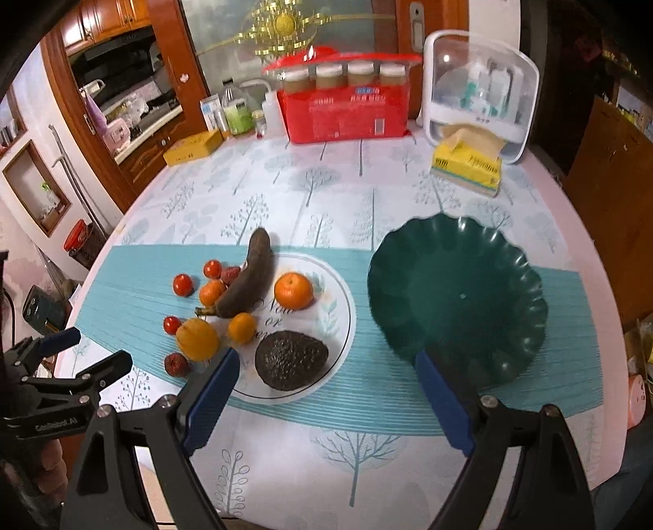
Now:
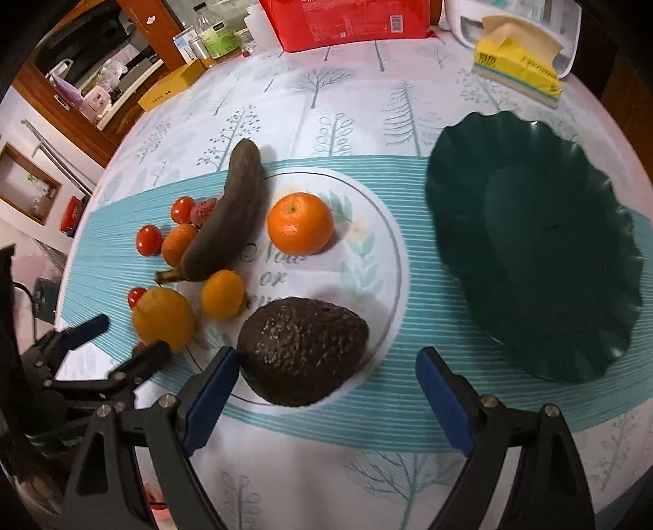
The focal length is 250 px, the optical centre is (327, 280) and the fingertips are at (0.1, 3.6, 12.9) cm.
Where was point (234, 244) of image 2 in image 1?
[250, 298]
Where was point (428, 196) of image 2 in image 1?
[369, 278]
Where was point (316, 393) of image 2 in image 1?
[295, 386]
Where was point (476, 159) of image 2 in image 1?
[409, 251]
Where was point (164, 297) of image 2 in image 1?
[203, 324]
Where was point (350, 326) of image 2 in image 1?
[317, 346]
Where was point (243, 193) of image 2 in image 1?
[258, 266]
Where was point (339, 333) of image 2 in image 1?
[311, 348]
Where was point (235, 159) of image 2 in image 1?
[254, 243]
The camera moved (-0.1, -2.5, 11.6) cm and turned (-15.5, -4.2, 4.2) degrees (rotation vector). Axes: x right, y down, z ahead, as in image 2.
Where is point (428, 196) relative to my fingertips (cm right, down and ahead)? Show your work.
Same point in image 1: (369, 278)
Lens distortion: too large to triangulate
Depth by eye ≈ 14.6 cm
Right of the camera ≈ 6.5 cm
Down from the camera ≈ -5.5 cm
From the fingertips = (right, down, depth) − fingertips = (6.5, -5.5, 14.6) − (0.1, 3.6, 12.9) = (6.4, -9.1, 1.7) cm
Is that point where the fingertips would close? no
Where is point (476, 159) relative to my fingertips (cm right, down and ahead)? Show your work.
Same point in image 1: (409, 251)
Lens distortion: too large to triangulate
Depth by eye ≈ 16.0 cm
Right of the camera ≈ 12.1 cm
Down from the camera ≈ -9.9 cm
From the fingertips = (right, down, depth) − fingertips = (12.1, -9.9, 16.0) − (0.1, 3.6, 12.9) = (12.0, -13.5, 3.1) cm
Is that point where the fingertips would close? no
